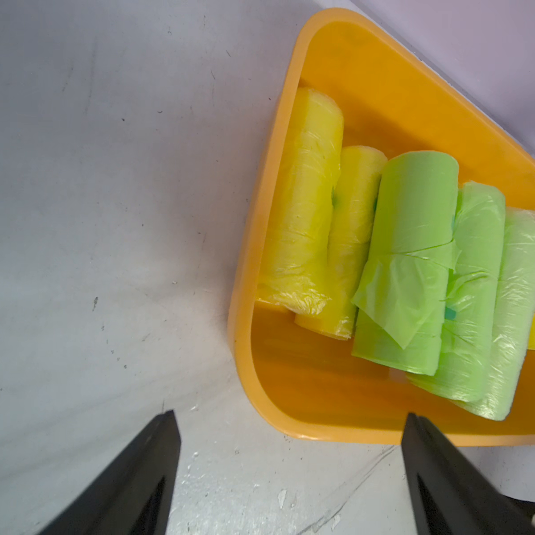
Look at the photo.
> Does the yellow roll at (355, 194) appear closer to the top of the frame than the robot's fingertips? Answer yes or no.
Yes.
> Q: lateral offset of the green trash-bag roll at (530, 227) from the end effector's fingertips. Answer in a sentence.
The arm's lateral step to align the jaws with the green trash-bag roll at (530, 227) is 16.3 centimeters to the right.
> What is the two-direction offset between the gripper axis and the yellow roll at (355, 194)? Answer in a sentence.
Aligning the claw with the yellow roll at (355, 194) in the gripper's frame takes 3.7 centimeters to the right and 3.3 centimeters up.
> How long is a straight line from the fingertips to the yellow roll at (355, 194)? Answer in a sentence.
The yellow roll at (355, 194) lies roughly 15.6 centimeters from the fingertips.
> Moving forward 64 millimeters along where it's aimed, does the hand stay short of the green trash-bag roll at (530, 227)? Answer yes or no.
yes
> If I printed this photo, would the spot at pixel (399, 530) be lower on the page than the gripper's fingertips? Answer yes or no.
Yes.
